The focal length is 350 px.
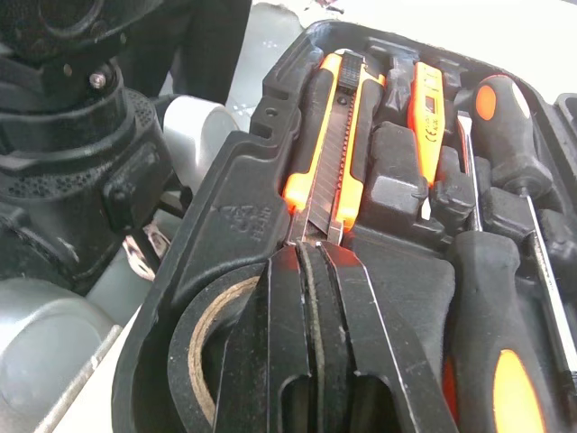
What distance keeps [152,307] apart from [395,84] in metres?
0.158

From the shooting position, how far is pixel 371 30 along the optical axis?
0.709 ft

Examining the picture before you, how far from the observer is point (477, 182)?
0.484ft

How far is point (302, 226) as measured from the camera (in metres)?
0.120

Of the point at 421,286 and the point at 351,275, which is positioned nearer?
the point at 351,275

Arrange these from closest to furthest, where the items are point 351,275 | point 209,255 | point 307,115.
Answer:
point 351,275, point 209,255, point 307,115

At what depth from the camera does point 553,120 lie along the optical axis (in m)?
0.193

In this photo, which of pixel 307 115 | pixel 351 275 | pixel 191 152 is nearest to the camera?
pixel 351 275

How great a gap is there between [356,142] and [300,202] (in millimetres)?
41

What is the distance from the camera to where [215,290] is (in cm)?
9.1

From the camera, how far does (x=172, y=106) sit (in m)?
0.348

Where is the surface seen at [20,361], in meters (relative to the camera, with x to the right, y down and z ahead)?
(-0.139, 0.075, 0.182)

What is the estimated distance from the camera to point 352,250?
4.75 inches

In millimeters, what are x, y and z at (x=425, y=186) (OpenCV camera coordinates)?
(53, -12, 136)

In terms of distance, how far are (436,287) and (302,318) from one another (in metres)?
0.064

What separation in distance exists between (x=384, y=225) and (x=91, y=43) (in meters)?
0.158

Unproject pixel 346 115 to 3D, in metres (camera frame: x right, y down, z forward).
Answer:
(0.027, -0.047, 0.164)

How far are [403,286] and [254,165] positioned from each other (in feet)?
0.216

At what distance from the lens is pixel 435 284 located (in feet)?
0.362

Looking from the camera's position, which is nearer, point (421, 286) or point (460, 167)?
point (421, 286)

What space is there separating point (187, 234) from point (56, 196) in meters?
0.138

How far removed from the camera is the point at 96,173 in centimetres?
21.3

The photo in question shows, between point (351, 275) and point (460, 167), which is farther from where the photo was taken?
point (460, 167)
